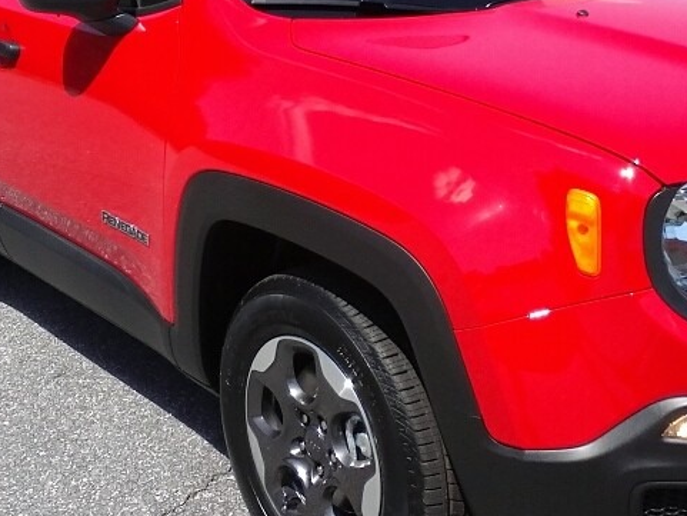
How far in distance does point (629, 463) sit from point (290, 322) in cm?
85

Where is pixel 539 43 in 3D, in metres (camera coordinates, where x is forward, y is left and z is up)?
(2.60, -0.44, 0.48)

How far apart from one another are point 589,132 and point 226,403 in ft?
4.12

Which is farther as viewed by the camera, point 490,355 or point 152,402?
point 152,402

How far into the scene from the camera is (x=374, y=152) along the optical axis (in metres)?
2.37

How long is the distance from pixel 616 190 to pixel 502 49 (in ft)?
2.08

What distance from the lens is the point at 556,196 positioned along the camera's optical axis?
2.11m

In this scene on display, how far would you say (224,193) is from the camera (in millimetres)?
2736

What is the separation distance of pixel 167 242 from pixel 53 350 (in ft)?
4.94

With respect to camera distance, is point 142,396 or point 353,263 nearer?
point 353,263

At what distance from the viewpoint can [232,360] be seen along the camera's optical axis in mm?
2904

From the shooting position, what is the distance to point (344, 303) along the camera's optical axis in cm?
253

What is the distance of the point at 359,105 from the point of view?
8.01ft

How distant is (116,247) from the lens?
3332 mm

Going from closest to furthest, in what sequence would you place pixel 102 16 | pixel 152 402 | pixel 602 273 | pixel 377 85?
1. pixel 602 273
2. pixel 377 85
3. pixel 102 16
4. pixel 152 402

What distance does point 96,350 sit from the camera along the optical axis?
4.36 meters

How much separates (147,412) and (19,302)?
1222 millimetres

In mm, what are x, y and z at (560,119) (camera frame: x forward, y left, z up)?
(2193, -406, 259)

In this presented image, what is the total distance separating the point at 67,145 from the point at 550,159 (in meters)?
1.74

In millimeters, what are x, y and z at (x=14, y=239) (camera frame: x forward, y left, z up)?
(3870, 1054, 63)

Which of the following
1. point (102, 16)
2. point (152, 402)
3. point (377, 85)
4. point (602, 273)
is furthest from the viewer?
point (152, 402)

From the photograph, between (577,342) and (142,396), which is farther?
(142,396)

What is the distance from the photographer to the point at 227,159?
2.73 m
